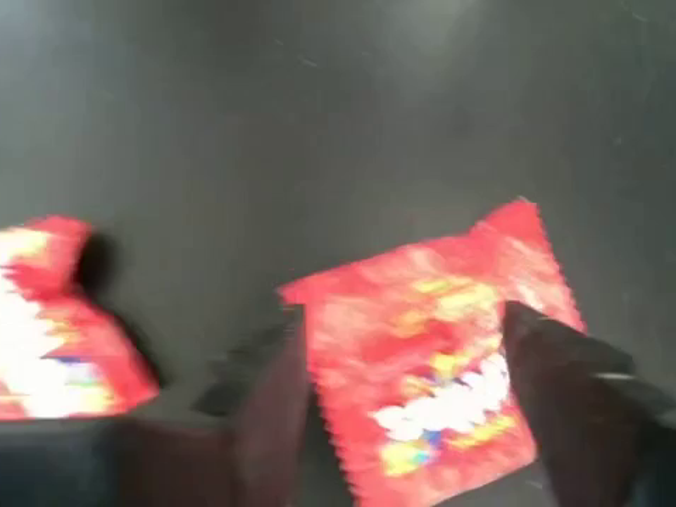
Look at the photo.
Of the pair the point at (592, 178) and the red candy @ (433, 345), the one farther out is the point at (592, 178).
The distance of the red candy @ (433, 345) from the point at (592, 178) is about 3.2 inches.
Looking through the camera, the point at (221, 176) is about 6.1 inches away.
